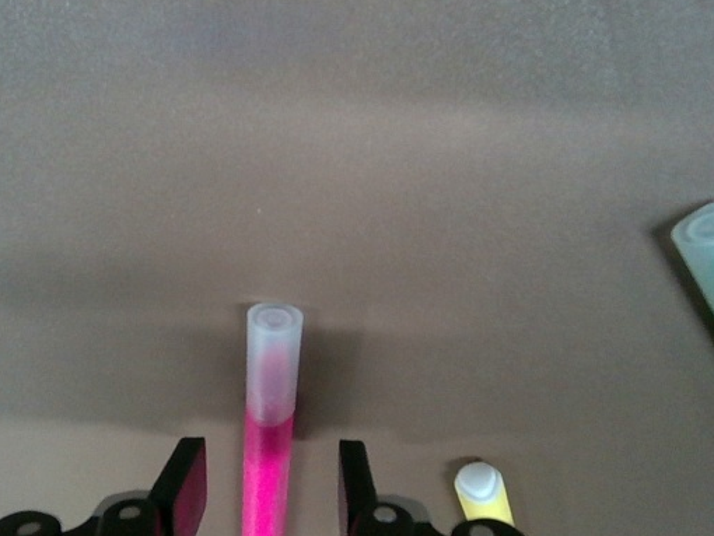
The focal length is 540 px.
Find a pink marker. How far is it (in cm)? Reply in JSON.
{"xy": [273, 323], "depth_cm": 15.4}
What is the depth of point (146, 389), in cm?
17.6
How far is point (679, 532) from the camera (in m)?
0.201
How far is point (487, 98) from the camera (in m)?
0.124
